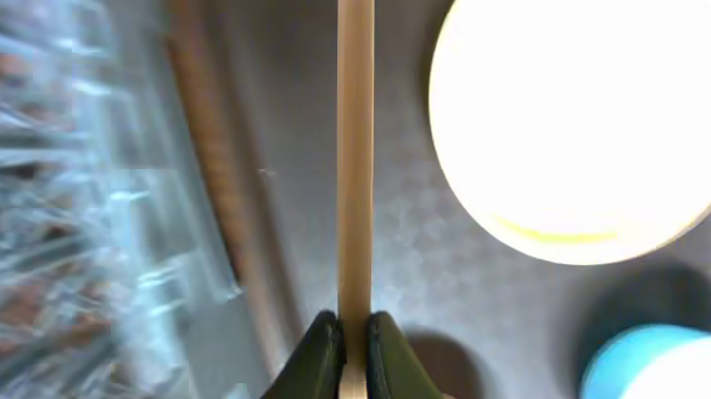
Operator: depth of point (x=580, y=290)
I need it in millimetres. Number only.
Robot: 253
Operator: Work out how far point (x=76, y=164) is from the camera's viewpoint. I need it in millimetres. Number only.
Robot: 213
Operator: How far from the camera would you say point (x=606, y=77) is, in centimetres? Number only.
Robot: 23.6
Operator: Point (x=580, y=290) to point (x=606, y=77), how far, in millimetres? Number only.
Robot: 132
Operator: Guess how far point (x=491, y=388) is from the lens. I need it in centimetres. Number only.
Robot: 25.7
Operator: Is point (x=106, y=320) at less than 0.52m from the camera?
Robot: Yes.
